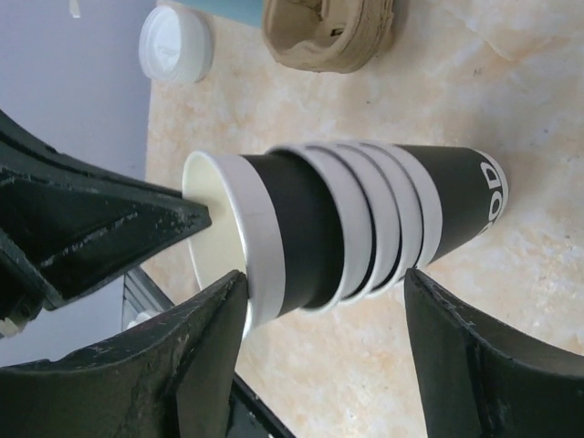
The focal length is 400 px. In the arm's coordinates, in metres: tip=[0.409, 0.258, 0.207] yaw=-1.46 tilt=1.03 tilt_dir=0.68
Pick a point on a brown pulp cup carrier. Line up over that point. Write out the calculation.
Brown pulp cup carrier: at (312, 23)
Where the gripper would land: (402, 260)
Gap right in the picture ≈ -0.145 m
Gap up in the picture ≈ 0.178 m
Picture right, in the arm's axes = (cos(yaw), sin(yaw)) = (cos(-1.46), sin(-1.46)) = (0.111, -0.994)
Picture up, in the arm's axes = (-sin(yaw), cos(yaw)) = (0.994, 0.111)
Move = gap right × picture right + gap up × picture up = -0.145 × (0.111, -0.994) + 0.178 × (0.994, 0.111) = (0.161, 0.164) m
New position = tip + move = (0.409, 0.258) + (0.161, 0.164) = (0.570, 0.422) m
Length of the move = √(0.161² + 0.164²) = 0.230 m
Already lined up (within 0.02 m)? 0.230 ≥ 0.02, so no
